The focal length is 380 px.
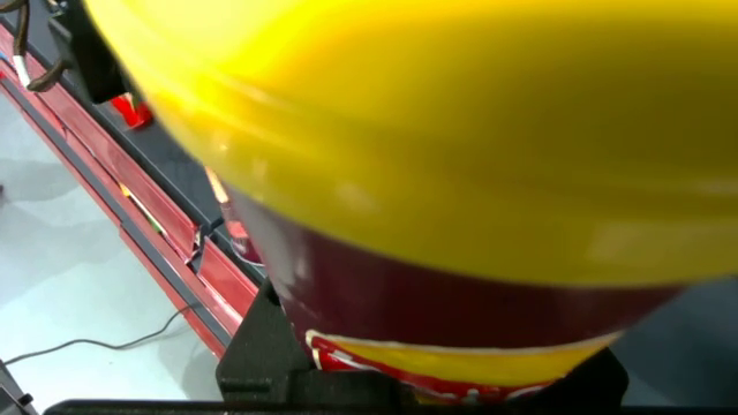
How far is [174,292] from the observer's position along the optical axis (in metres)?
1.138

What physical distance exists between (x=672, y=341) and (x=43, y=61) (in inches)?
28.62

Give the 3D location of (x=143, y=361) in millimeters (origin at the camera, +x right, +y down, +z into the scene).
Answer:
(-662, 445, 1113)

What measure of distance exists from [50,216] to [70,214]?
72 mm

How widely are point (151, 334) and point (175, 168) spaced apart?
100.8 centimetres

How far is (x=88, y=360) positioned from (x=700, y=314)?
55.43 inches

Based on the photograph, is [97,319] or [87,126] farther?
[97,319]

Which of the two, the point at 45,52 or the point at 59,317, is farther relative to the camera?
the point at 59,317

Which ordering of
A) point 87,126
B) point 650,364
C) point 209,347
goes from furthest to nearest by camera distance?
point 209,347 > point 87,126 > point 650,364

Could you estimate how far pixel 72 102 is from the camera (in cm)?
42.9

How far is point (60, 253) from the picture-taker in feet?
4.242

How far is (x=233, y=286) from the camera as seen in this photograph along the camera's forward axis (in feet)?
1.008

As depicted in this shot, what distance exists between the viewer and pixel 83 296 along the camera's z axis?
121.6 cm

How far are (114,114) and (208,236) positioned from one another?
8.22 inches

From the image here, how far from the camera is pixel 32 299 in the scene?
1209 millimetres

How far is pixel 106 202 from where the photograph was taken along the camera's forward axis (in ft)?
4.388

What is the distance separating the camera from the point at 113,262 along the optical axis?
127.6 centimetres

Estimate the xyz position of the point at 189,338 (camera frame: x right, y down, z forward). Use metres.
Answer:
(-0.540, 0.387, 1.143)

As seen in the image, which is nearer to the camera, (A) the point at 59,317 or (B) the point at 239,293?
(B) the point at 239,293

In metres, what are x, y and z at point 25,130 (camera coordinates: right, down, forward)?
(-1.434, -0.333, 1.581)

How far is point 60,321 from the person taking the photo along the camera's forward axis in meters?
1.176

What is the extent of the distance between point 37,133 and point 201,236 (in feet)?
5.788

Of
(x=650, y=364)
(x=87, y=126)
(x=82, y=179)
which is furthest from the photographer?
(x=82, y=179)
